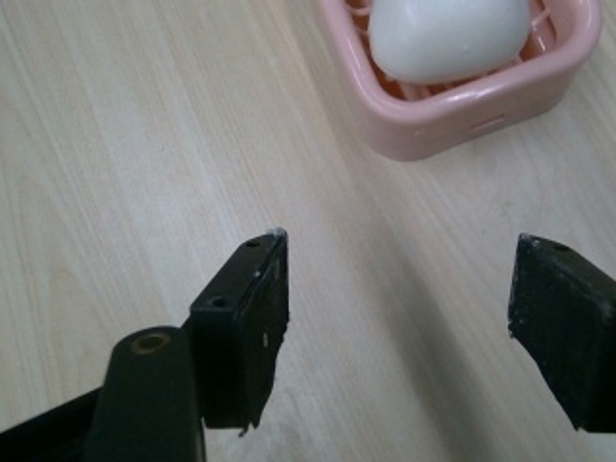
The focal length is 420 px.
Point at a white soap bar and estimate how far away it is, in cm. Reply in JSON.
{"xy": [443, 41], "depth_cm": 12.5}
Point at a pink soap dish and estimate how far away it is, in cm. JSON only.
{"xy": [418, 120], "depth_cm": 13.3}
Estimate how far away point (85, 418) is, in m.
0.061
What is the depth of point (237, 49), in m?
0.179
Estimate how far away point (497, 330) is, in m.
0.153
